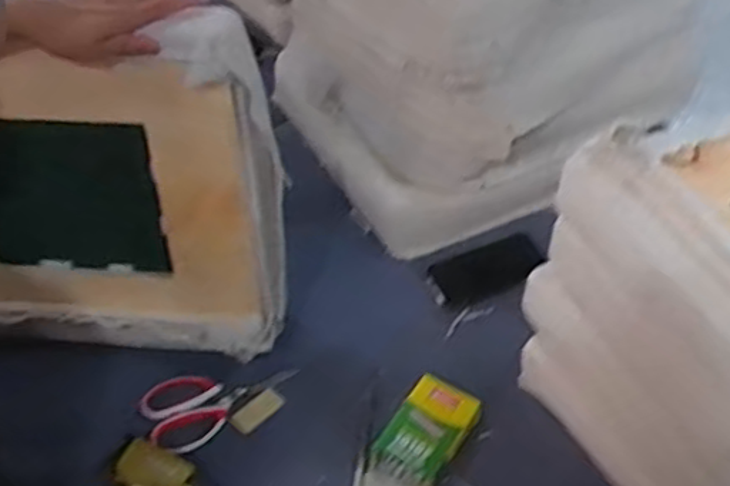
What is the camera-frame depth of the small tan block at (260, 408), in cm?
101.2
